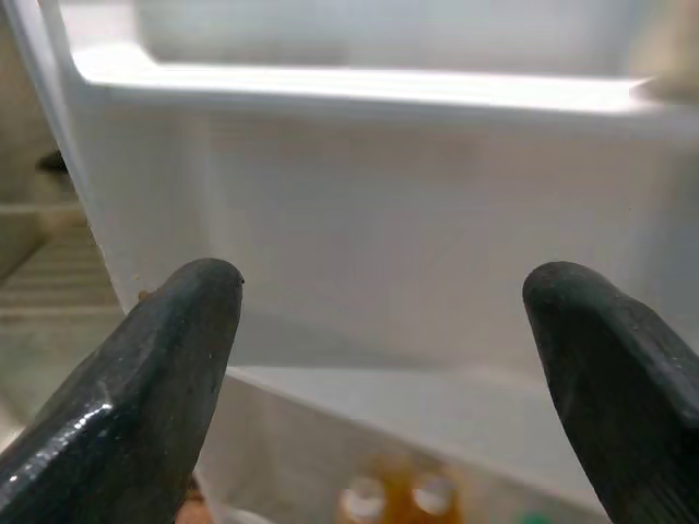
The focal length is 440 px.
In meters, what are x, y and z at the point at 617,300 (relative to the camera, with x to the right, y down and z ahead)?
(0.046, 0.007, 0.075)

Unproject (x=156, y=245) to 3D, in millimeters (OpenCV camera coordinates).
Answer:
(-132, -9, 307)

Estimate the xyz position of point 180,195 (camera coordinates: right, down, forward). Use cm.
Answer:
(-11.7, -4.4, 31.2)

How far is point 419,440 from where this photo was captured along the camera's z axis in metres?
0.278

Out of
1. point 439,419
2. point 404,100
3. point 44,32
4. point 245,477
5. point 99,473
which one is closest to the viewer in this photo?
point 99,473

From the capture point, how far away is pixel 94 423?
0.054m

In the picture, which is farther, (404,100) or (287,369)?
(287,369)

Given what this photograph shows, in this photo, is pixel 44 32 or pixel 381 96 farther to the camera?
pixel 44 32

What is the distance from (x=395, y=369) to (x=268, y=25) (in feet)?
0.764

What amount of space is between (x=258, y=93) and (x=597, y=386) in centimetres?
15.3

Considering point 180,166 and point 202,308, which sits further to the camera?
point 180,166

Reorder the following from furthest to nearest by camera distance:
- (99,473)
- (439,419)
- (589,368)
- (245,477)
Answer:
1. (245,477)
2. (439,419)
3. (589,368)
4. (99,473)

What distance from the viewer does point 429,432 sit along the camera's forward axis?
28.1 centimetres

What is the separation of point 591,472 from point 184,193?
0.974ft

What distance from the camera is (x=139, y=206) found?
285 mm

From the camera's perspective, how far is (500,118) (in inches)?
5.53

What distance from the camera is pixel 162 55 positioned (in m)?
0.256

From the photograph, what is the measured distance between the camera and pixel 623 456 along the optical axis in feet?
0.220

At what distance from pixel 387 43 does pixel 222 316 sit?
162 millimetres

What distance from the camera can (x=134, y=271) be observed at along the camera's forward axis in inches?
11.76

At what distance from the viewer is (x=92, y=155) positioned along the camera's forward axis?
24.8 cm

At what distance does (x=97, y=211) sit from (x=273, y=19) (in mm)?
153

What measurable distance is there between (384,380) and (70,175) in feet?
0.780
